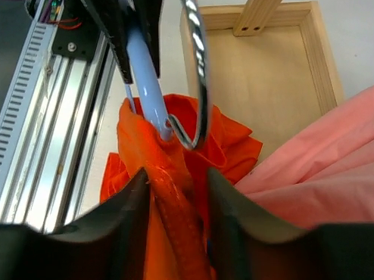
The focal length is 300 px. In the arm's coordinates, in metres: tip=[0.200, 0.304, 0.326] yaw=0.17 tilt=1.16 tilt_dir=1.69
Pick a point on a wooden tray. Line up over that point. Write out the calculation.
Wooden tray: at (263, 80)
Spot straight below the gripper: (178, 173)
Gap right in the picture ≈ 0.177 m
Gap up in the picture ≈ 0.213 m
Picture right, in the arm's axes = (cos(yaw), sin(yaw)) = (cos(0.17), sin(0.17)) = (0.986, 0.169)
Picture up, in the arm's axes = (-sin(yaw), cos(yaw)) = (-0.169, 0.986)
Move = gap right × picture right + gap up × picture up = 0.177 × (0.986, 0.169) + 0.213 × (-0.169, 0.986) = (0.139, 0.240) m
Target = tip + move = (0.200, 0.304) + (0.139, 0.240) = (0.339, 0.544) m
Length of the move = √(0.139² + 0.240²) = 0.277 m
Lined up to begin with (within 0.02 m)? 0.277 ≥ 0.02, so no
